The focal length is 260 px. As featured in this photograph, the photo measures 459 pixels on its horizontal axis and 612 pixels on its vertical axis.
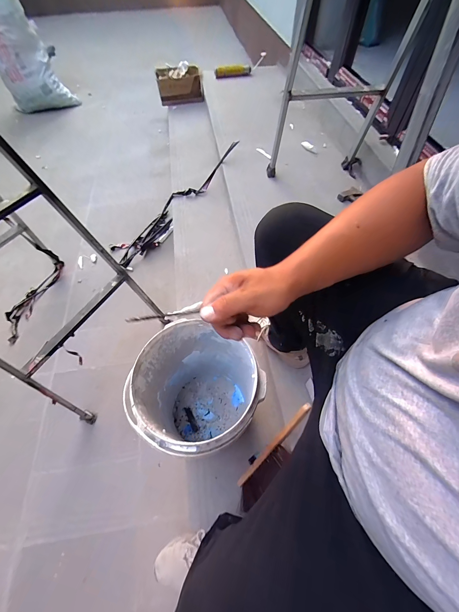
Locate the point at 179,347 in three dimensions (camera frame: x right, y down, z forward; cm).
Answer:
(-15.1, 12.5, 79.2)

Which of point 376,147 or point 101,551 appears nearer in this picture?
point 101,551

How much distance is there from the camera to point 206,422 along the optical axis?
0.899 meters

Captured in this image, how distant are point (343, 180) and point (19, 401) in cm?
237.2

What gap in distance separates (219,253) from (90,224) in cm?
91.4

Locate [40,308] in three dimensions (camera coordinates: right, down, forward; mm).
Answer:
(-959, 13, 1330)

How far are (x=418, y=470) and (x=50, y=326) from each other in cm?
149.1

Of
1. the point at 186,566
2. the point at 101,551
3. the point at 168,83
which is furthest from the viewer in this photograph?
the point at 168,83

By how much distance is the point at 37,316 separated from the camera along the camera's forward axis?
131.0cm

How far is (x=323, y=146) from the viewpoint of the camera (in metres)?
1.517

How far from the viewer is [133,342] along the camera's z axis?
126.4 cm

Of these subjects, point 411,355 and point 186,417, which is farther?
point 186,417

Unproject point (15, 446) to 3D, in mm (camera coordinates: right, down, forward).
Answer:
(-1323, 870, 1622)

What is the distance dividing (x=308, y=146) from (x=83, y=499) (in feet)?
6.346

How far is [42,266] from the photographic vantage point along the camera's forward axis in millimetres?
1375

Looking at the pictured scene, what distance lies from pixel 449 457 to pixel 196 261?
1167 millimetres

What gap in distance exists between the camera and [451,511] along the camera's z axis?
236 millimetres

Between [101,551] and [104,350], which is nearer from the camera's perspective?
[101,551]

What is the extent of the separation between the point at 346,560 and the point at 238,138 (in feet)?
5.491

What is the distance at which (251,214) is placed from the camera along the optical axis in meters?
1.239

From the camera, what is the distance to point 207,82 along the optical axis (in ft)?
5.932

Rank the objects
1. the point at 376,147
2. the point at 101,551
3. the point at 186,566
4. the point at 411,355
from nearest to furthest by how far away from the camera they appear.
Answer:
the point at 411,355 < the point at 186,566 < the point at 101,551 < the point at 376,147

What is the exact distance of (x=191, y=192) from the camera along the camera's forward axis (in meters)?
1.512
